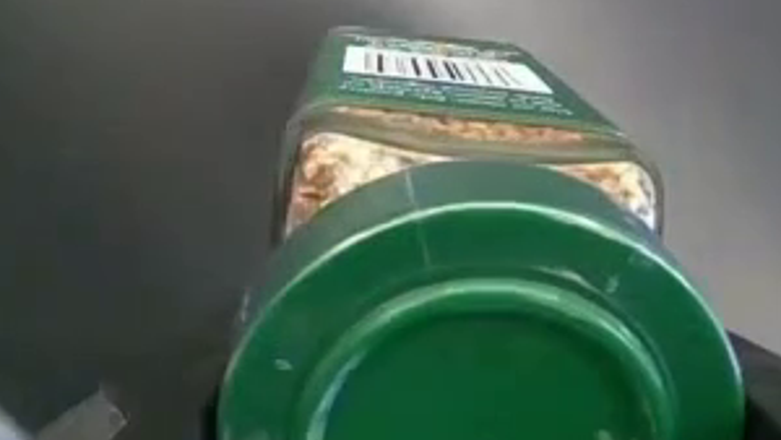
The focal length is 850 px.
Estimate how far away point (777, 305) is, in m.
0.243
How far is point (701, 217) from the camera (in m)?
0.239
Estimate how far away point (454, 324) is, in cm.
7.2
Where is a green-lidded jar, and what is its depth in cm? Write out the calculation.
Pixel: (477, 266)
Endpoints: (254, 293), (743, 421)
Apparent size = sqrt((743 - 254)**2 + (421 - 293)**2) = 505 px
True size ~ 4.4 cm
Distance from the camera = focal length * true size / apparent size = 850 * 4.4 / 505 = 7.4 cm
